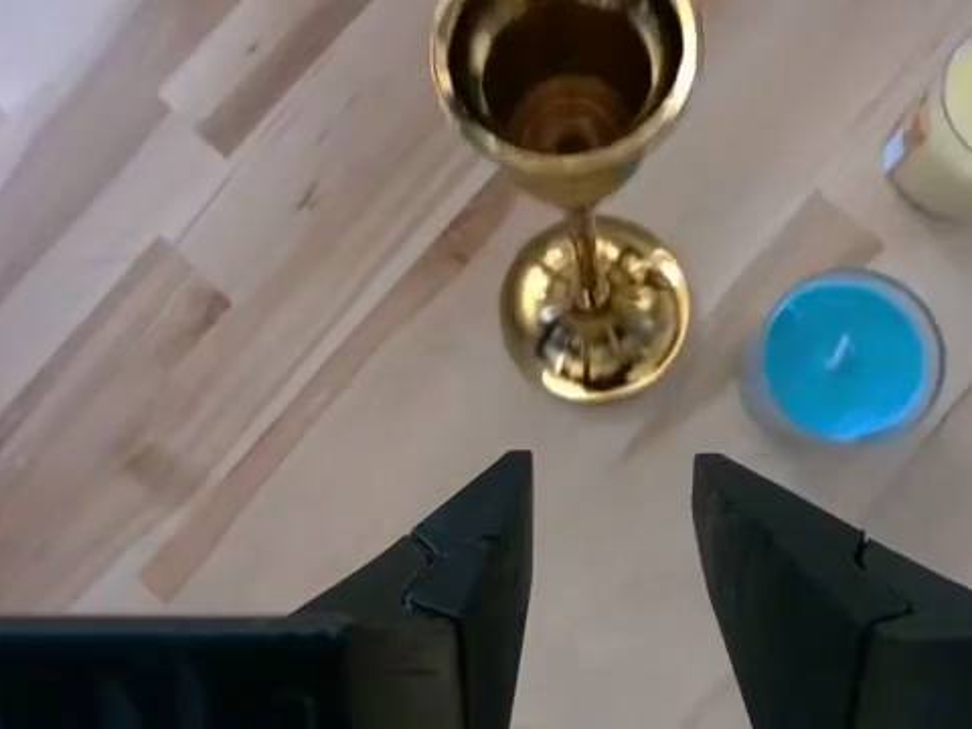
**Does the blue jar candle at <841, 373> fit in 22 millimetres of space side to side? True or false?**
False

**Estimate the camera's range to the blue jar candle at <841, 373>. A rough figure will do.**
About 191 millimetres

